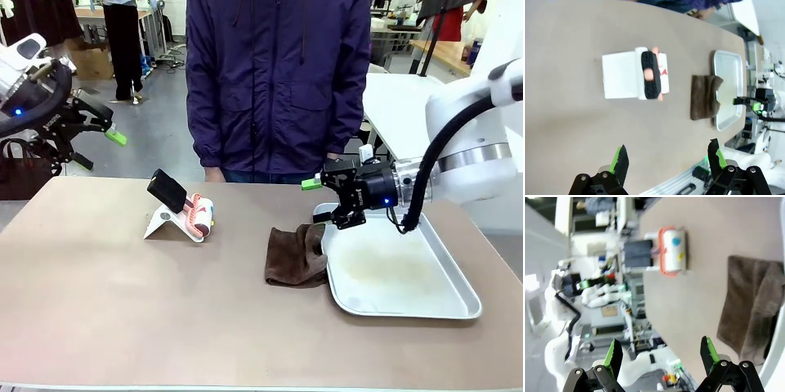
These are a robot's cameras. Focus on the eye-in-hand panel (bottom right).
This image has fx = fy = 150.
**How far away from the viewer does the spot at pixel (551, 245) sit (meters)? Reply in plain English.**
In this image, the depth of the spot at pixel (551, 245) is roughly 3.154 m.

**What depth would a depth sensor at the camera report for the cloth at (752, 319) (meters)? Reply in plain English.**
Looking through the camera, the cloth at (752, 319) is about 0.166 m away.

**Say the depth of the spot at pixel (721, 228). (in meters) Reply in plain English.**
From the viewpoint of this photo, the spot at pixel (721, 228) is 0.247 m away.

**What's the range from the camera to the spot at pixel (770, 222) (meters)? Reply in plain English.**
The distance from the camera to the spot at pixel (770, 222) is 0.145 m.

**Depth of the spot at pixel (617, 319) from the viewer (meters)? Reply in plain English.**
The camera's distance to the spot at pixel (617, 319) comes out to 5.555 m.

